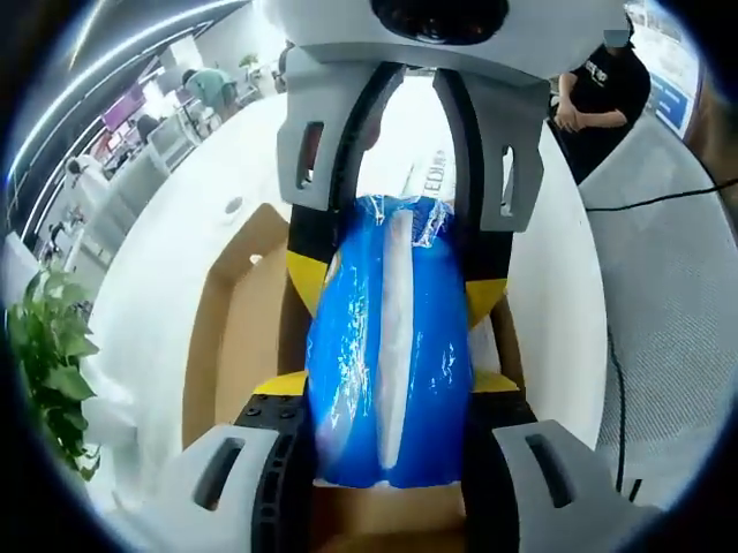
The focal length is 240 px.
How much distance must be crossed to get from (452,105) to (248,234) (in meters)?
0.21

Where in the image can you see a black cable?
(623, 410)

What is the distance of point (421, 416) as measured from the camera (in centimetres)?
6.5

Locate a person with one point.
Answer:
(600, 92)

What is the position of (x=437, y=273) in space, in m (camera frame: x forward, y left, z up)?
(0.094, -0.023, -0.003)

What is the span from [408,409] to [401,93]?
2.440 ft

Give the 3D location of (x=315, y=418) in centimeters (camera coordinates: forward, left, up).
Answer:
(7.0, 2.2, -5.2)

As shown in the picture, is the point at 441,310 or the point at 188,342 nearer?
the point at 441,310

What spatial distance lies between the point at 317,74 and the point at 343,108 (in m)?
0.02

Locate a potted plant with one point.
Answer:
(46,346)

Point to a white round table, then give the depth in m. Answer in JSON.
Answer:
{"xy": [173, 254], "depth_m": 0.363}

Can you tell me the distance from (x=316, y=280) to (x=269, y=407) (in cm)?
6.0

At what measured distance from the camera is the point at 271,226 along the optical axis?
205 millimetres

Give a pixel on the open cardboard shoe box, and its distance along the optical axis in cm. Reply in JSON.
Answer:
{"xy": [231, 334], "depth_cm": 23.0}

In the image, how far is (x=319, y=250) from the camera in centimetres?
10.1

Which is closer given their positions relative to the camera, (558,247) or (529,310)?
(529,310)

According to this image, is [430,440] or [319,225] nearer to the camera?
[430,440]

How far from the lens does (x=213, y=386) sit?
207mm

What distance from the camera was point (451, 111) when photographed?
0.08 m

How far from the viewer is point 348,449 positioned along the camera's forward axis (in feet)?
0.20

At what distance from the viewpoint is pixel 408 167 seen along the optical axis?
14.45 inches

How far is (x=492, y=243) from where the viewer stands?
3.54 inches
